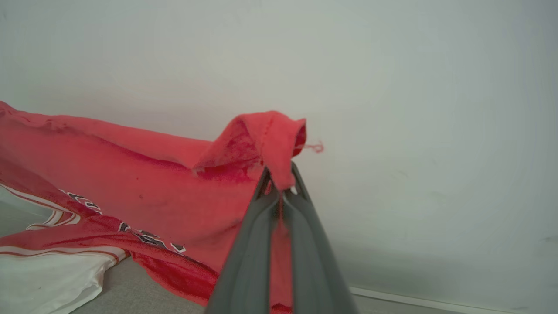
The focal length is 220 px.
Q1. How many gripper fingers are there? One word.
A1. Two

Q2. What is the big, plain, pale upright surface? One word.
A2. Wall

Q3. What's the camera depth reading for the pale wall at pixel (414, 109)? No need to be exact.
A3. The distance between the lens and the pale wall at pixel (414, 109) is 9 inches.

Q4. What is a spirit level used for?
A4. A spirit level is used to check whether a surface is level or upright.

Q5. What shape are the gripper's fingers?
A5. Long and tapered

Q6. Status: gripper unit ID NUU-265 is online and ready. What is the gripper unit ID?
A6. The gripper unit ID is NUU-265.

